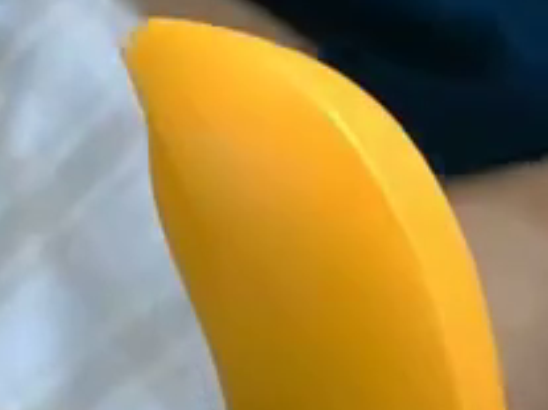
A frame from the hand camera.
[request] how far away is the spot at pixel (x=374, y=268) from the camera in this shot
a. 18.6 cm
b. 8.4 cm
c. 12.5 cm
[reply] b.
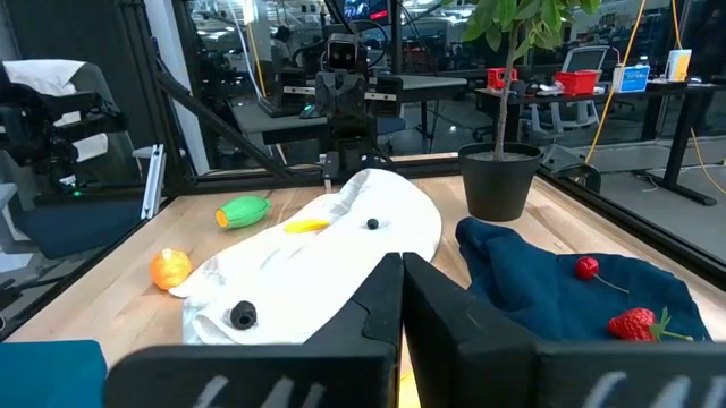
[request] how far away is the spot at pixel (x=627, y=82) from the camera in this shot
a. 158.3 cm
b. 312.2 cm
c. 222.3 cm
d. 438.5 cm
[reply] c.
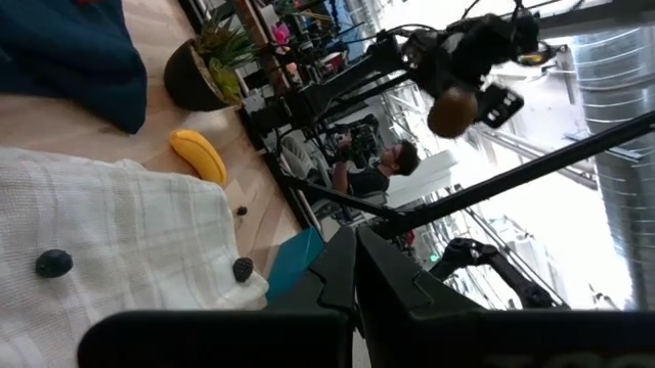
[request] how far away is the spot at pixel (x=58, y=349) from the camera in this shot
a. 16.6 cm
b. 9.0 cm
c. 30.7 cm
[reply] a.
